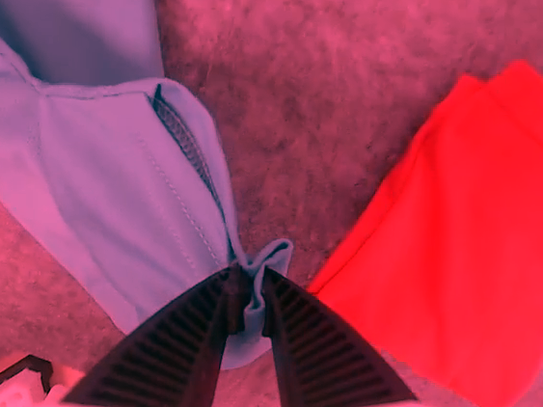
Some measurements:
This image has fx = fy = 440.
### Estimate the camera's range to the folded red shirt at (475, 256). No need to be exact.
23 cm

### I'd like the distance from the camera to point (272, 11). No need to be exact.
22 cm

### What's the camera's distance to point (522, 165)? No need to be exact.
23 cm

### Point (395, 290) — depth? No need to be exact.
24 cm

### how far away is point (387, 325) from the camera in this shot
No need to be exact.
26 cm

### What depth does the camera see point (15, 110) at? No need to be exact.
20 cm

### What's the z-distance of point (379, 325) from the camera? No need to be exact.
26 cm

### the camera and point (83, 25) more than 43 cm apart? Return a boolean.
false

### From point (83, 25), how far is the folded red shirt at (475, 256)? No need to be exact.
23 cm

